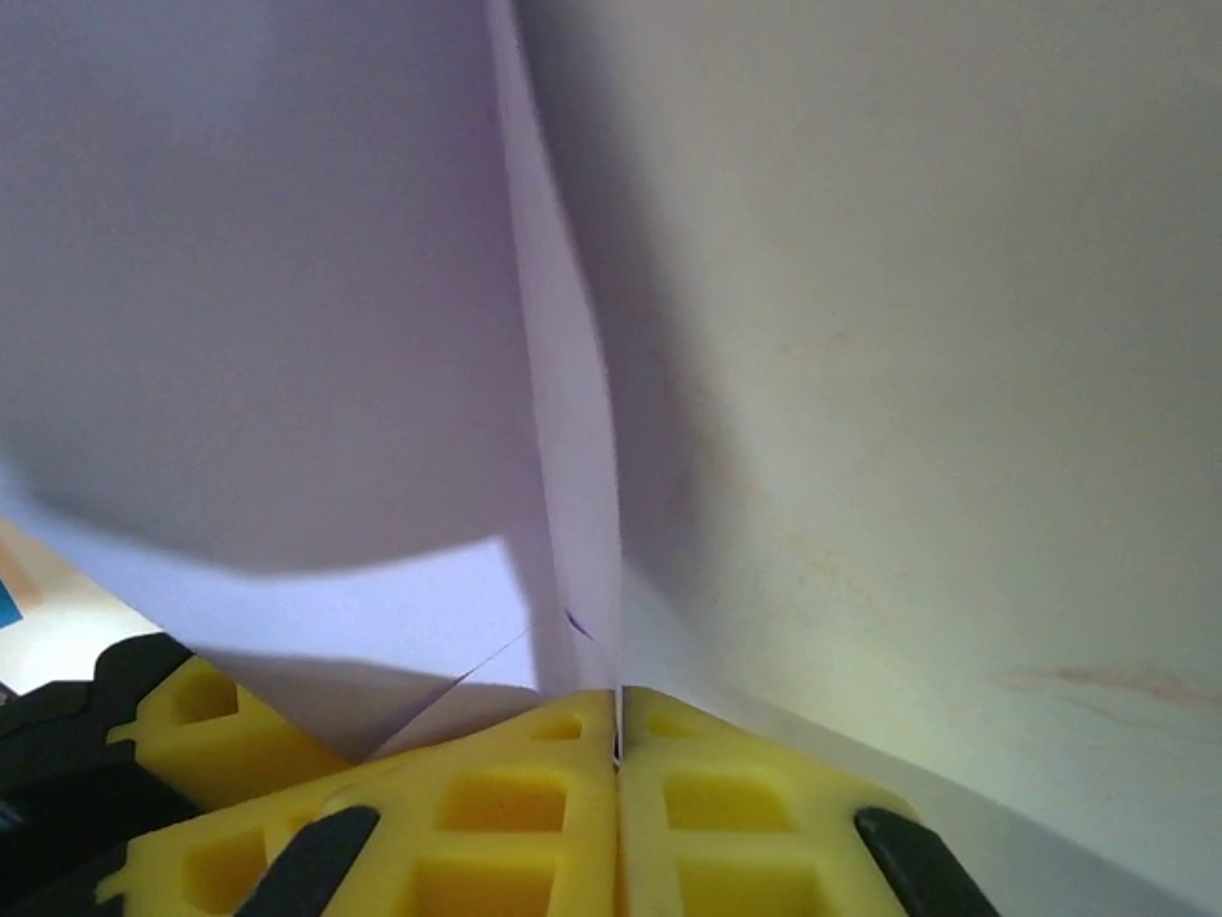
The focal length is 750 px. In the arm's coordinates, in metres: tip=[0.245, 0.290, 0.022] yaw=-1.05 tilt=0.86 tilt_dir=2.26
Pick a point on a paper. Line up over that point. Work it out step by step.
Paper: pixel (277, 390)
Spot straight below the gripper: (681, 679)
Offset right in the image ≈ -0.028 m
Offset up in the image ≈ 0.044 m
Image right, in the arm's axes = (cos(yaw), sin(yaw)) = (cos(-1.05), sin(-1.05)) = (0.498, -0.867)
Image up, in the arm's axes = (-sin(yaw), cos(yaw)) = (0.867, 0.498)
Move = offset right × image right + offset up × image up = -0.028 × (0.498, -0.867) + 0.044 × (0.867, 0.498) = (0.024, 0.046) m
Goal = tip + move = (0.245, 0.290) + (0.024, 0.046) = (0.269, 0.336) m
Length of the move = √(0.024² + 0.046²) = 0.052 m
Lined up before moving (within 0.02 m)? 0.052 ≥ 0.02, so no
